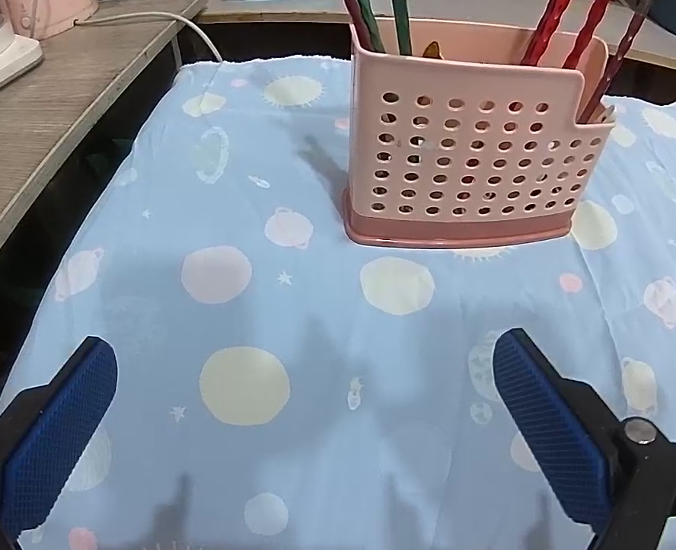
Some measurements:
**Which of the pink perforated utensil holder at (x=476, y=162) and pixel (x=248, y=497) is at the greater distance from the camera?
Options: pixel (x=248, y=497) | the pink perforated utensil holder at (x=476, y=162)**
the pink perforated utensil holder at (x=476, y=162)

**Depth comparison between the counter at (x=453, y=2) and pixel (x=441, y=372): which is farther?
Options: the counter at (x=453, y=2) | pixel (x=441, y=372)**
the counter at (x=453, y=2)

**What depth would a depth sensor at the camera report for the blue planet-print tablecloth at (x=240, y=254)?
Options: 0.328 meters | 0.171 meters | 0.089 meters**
0.328 meters

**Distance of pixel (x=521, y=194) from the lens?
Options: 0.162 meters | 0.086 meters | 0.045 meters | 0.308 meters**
0.308 meters

